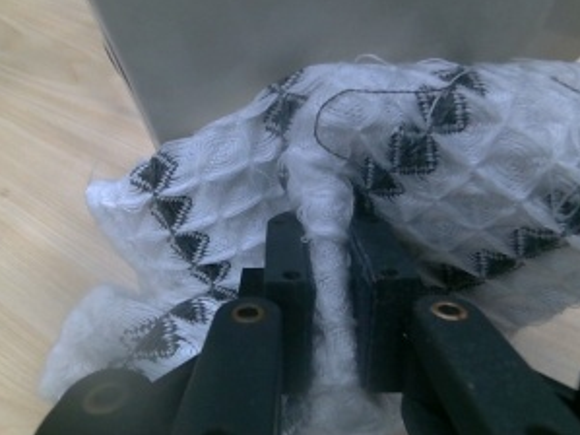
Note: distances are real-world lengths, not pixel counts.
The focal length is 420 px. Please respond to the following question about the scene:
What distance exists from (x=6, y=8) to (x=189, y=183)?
35.7 centimetres

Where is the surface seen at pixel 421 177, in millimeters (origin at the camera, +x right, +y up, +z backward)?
(29, 9, -93)

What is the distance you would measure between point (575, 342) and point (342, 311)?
0.443 ft

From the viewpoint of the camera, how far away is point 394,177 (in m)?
0.095

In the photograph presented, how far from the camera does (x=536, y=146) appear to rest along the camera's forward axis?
8.8 cm

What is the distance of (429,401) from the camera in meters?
0.068

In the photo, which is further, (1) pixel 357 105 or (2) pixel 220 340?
(1) pixel 357 105

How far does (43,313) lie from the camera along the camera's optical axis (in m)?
0.188

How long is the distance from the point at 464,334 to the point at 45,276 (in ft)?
0.646

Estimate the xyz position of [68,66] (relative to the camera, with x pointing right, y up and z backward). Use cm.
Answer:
(-15.4, 10.5, -29.1)

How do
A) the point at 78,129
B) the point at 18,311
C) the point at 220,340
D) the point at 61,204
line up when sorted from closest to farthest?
the point at 220,340 → the point at 18,311 → the point at 61,204 → the point at 78,129

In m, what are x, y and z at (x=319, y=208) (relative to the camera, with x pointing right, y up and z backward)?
(0.006, 0.002, -0.094)

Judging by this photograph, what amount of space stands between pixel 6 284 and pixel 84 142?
0.092m

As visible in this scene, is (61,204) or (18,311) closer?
(18,311)

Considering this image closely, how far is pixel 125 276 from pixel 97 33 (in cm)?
21.1

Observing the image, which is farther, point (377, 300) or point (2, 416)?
point (2, 416)

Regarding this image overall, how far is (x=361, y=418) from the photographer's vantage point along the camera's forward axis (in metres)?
0.080

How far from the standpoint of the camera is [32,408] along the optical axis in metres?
0.165

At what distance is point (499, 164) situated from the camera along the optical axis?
8.9 cm

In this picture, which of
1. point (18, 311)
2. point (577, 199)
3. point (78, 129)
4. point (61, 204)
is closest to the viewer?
point (577, 199)

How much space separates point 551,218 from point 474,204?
0.016 m

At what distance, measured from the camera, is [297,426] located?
0.080m

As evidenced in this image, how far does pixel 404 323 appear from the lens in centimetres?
7.4
